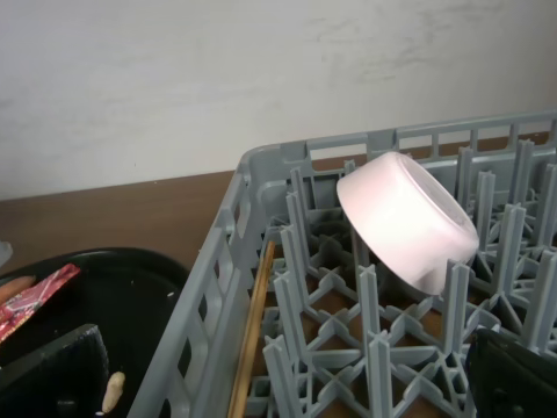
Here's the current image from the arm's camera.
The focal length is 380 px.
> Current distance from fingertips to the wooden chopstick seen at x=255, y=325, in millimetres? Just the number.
210
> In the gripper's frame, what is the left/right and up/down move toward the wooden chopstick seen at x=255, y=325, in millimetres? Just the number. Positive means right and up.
(-21, -136)
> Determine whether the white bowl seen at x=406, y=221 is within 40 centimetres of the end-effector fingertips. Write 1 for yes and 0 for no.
1
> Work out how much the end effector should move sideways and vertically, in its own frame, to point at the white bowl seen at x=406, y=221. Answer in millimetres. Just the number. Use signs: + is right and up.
(84, -43)
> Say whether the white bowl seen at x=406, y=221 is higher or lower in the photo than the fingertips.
higher
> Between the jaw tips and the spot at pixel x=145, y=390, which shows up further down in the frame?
the spot at pixel x=145, y=390
